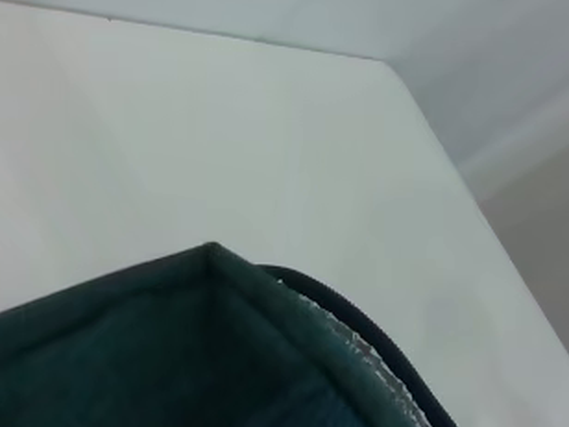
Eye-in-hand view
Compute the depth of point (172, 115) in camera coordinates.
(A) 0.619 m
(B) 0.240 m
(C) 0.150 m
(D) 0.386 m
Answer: A
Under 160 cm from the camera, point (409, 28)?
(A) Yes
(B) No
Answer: A
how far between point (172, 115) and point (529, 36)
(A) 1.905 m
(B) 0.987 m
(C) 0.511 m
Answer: C
